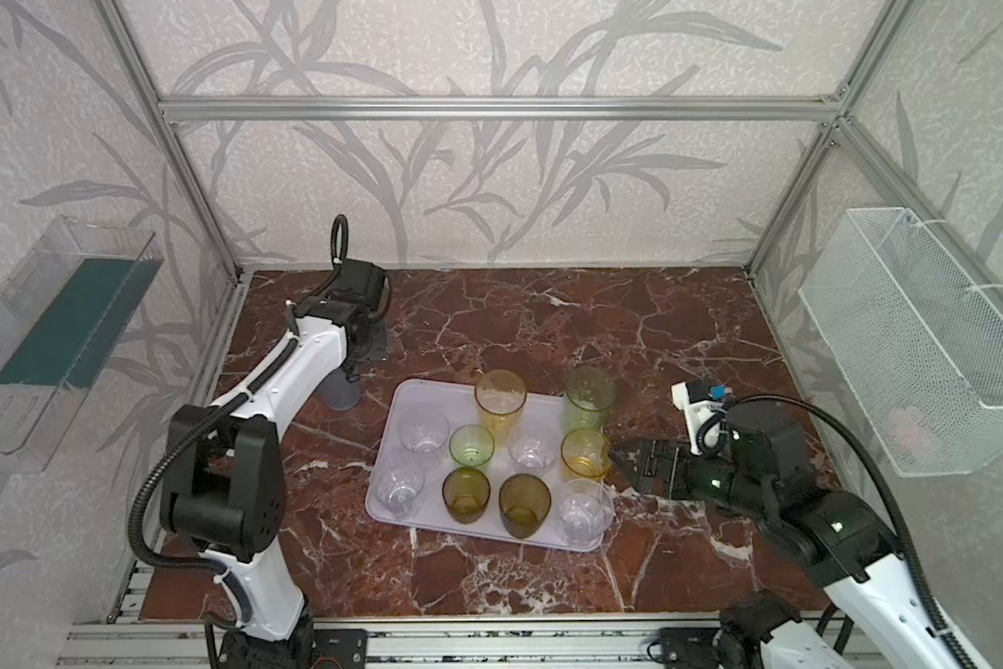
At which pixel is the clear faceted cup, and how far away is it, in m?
(420, 438), 0.958 m
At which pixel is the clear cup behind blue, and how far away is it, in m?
(399, 490), 0.908 m
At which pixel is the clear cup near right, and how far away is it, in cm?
(535, 451), 94.6 cm
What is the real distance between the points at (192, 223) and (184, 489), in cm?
78.9
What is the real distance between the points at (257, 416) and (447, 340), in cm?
63.3
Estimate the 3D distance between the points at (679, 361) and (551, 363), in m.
0.25
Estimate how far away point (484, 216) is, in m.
1.19
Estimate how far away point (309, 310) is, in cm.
66.5
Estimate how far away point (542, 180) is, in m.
1.12
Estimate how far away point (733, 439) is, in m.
0.57
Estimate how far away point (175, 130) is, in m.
0.99
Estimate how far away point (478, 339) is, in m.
1.11
